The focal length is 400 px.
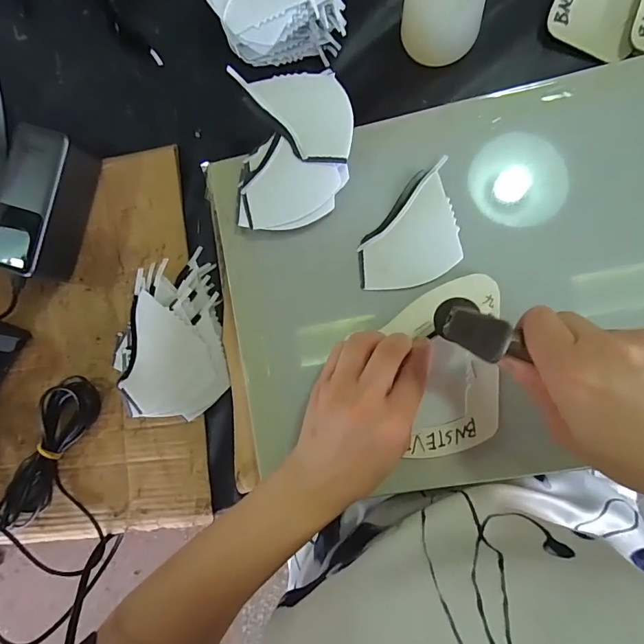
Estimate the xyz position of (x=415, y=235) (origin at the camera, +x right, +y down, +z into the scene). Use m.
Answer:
(0.073, -0.067, 0.313)

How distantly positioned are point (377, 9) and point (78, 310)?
15.92 inches

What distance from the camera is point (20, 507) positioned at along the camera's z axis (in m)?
0.373

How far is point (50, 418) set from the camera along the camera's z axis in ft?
1.256

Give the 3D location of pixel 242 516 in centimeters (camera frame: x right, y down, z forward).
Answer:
(-5.4, 13.3, 27.6)

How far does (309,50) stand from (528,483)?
0.439m

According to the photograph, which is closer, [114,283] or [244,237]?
[244,237]

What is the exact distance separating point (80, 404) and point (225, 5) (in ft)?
1.228

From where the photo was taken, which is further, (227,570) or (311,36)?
(311,36)

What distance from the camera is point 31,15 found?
0.428 m

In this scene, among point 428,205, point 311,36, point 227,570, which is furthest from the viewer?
point 311,36

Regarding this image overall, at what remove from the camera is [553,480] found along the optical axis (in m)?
0.359

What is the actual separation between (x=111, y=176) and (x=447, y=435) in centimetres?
39.0

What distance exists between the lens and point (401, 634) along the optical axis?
19.1 cm

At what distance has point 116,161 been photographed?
397mm

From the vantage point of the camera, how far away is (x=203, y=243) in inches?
15.13

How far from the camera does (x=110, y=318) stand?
1.281 ft

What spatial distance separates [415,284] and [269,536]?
0.207m

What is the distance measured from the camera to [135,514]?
14.84 inches

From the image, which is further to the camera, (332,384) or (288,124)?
(288,124)

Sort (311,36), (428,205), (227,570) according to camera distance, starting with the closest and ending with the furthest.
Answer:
1. (227,570)
2. (428,205)
3. (311,36)

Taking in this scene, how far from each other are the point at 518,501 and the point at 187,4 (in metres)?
0.539

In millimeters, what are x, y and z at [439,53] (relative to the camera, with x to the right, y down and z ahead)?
(104, -237, 355)
